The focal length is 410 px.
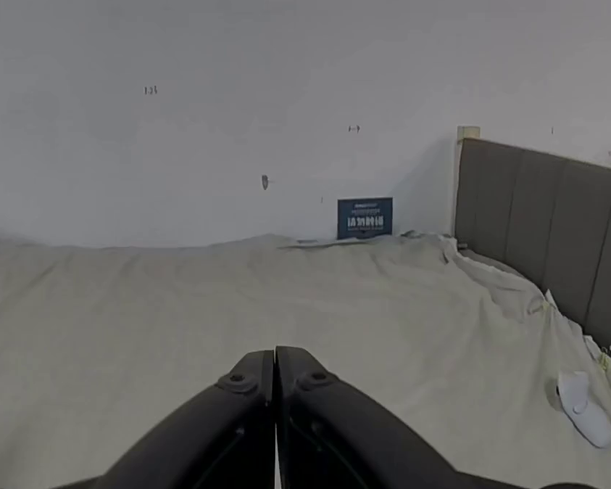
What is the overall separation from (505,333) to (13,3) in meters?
1.606

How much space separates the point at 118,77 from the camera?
1071mm

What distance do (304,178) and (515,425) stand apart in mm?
916

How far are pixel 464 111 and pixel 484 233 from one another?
1.462 ft

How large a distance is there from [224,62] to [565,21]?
1.208m

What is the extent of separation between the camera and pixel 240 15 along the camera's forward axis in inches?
41.34

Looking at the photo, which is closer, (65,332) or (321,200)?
(65,332)

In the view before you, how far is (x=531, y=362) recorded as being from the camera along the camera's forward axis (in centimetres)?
59.2

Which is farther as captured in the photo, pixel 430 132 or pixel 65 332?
pixel 430 132

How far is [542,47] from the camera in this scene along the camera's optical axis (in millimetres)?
1161

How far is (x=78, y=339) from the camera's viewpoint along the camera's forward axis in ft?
2.206

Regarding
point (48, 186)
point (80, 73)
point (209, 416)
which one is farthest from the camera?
point (48, 186)

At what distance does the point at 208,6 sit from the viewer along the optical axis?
3.380 feet

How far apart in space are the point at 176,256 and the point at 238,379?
105.6 cm

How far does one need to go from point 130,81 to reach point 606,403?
1.333 metres

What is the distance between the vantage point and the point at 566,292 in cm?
68.0

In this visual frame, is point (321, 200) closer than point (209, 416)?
No

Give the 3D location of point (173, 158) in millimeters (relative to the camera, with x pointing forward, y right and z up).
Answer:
(1169, -395, 250)

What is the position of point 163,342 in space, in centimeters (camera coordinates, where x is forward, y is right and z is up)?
(69.4, -24.7, -17.8)

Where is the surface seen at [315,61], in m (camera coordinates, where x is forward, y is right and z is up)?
(1.118, 0.034, 0.531)

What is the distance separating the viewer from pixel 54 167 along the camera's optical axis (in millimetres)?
1137

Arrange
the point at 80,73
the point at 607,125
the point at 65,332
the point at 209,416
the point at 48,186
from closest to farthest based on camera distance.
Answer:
1. the point at 209,416
2. the point at 65,332
3. the point at 80,73
4. the point at 48,186
5. the point at 607,125

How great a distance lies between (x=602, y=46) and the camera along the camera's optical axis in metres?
1.176
